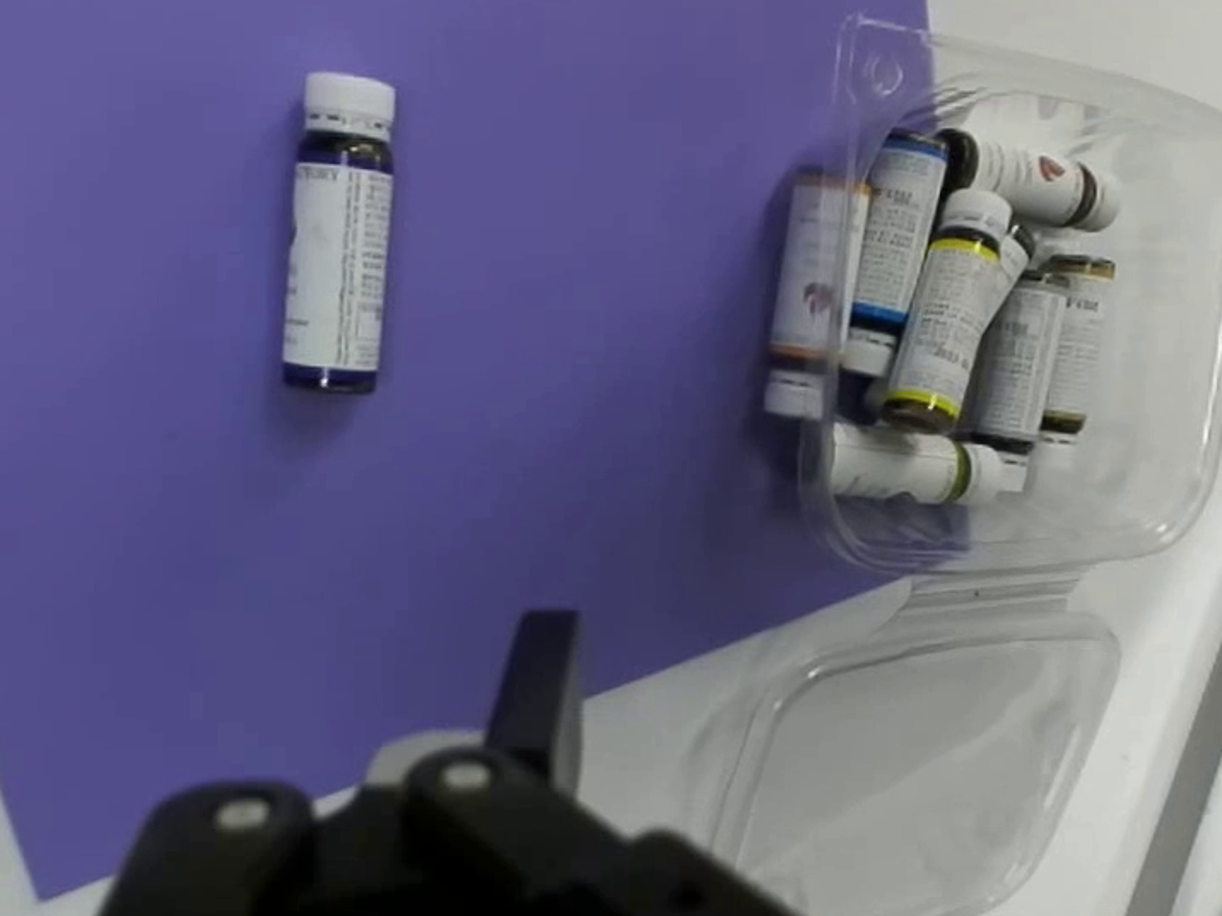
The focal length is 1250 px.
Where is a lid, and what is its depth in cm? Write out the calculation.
Pixel: (344, 98)
Opposite edges: (304, 97), (394, 112)
Span in the image = √((394 - 304)² + (112 - 97)²) = 91 px
Actual span ≈ 2.2 cm
Distance = focal length × actual span / span in the image = 1250 × 2.2 / 91 = 30.2 cm
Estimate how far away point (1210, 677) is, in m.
0.573
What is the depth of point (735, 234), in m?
0.396
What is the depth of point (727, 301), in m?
0.400
